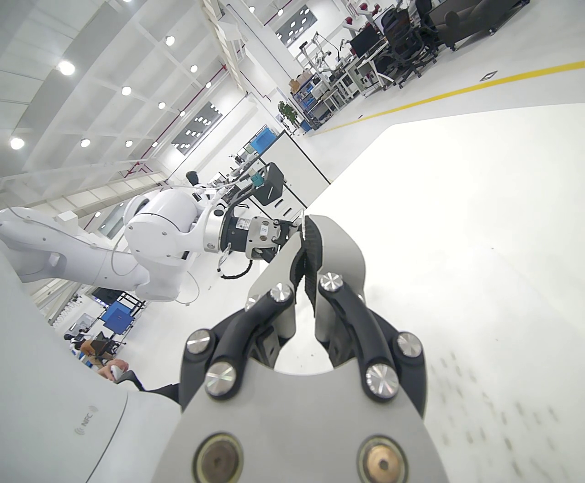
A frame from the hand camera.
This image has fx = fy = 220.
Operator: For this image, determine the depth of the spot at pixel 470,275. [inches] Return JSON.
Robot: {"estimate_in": 8.8}
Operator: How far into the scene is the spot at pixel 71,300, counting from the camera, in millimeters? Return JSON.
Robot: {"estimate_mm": 5396}
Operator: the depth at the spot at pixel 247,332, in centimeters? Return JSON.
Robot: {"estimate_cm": 7.9}
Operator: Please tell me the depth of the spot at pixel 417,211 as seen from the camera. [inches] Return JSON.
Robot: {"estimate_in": 13.6}
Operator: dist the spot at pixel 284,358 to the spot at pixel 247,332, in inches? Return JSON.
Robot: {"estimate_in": 12.5}
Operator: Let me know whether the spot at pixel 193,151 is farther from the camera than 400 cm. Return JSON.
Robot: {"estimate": true}
